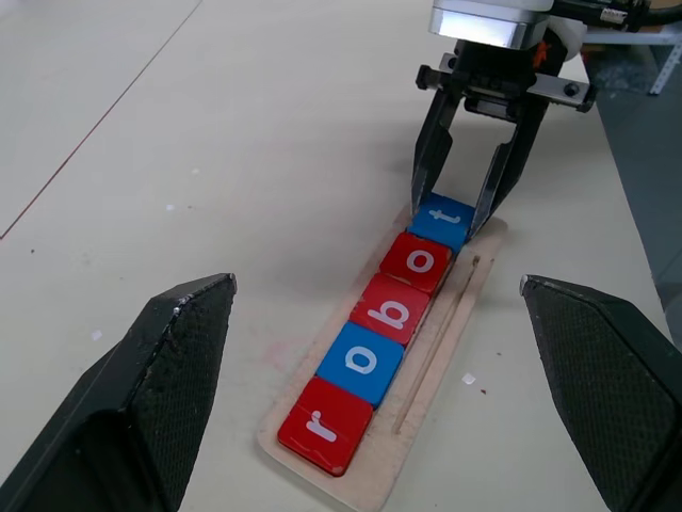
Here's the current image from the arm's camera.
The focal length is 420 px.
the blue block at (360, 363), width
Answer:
3.0 cm
